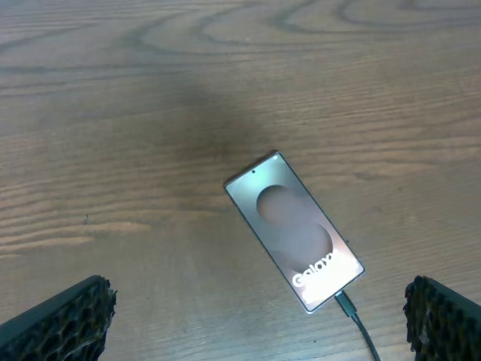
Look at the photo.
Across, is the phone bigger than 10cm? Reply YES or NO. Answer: NO.
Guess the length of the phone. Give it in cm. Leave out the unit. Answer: 16.3
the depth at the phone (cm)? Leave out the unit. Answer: 34.3
